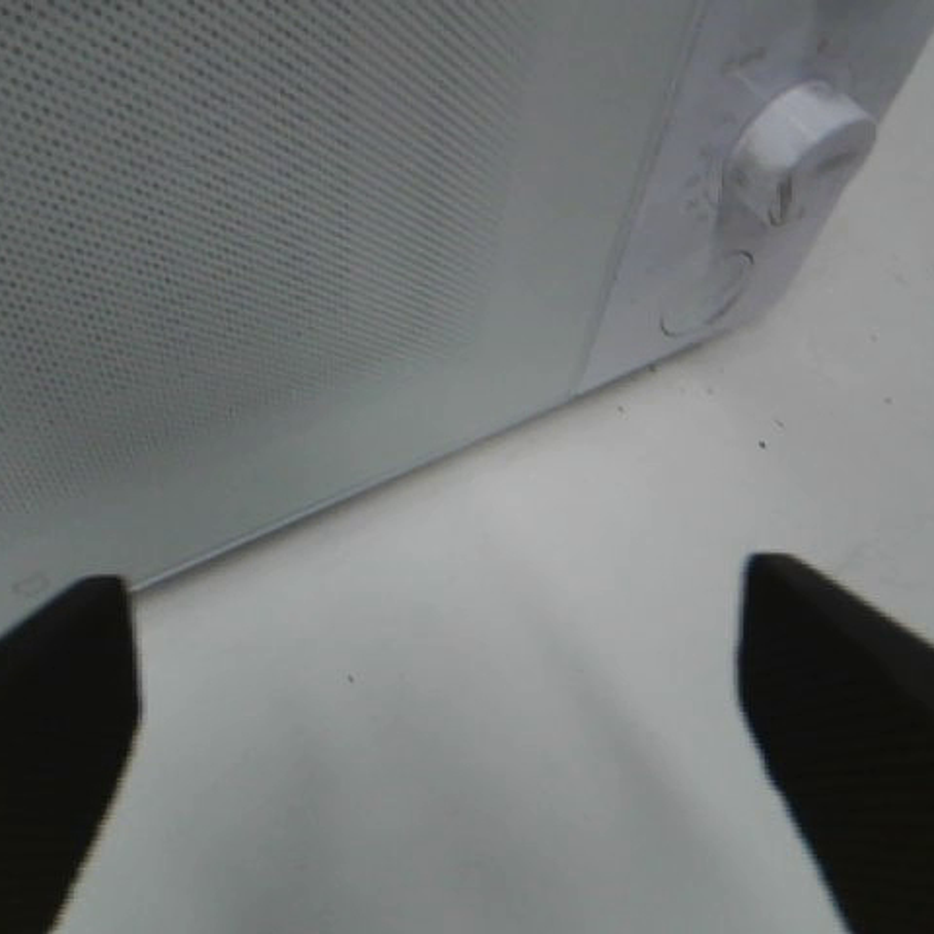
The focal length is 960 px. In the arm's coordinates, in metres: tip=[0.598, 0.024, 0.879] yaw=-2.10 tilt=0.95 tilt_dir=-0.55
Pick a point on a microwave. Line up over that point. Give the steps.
Microwave: at (185, 267)
Going straight down, the gripper lands at: (403, 882)
Error right in the image ~ -0.049 m
Error up in the image ~ 0.090 m
Image right, in the arm's axes = (cos(yaw), sin(yaw)) = (cos(-2.10), sin(-2.10)) = (-0.505, -0.863)
Image up, in the arm's axes = (-sin(yaw), cos(yaw)) = (0.863, -0.505)
Move = error right * image right + error up * image up = -0.049 * (-0.505, -0.863) + 0.090 * (0.863, -0.505) = (0.102, -0.003) m
Target = tip + move = (0.598, 0.024) + (0.102, -0.003) = (0.700, 0.021) m
Distance to move = sqrt(0.102**2 + (-0.003)**2) = 0.102 m
Already lined up (within 0.02 m)? 0.102 >= 0.02, so no
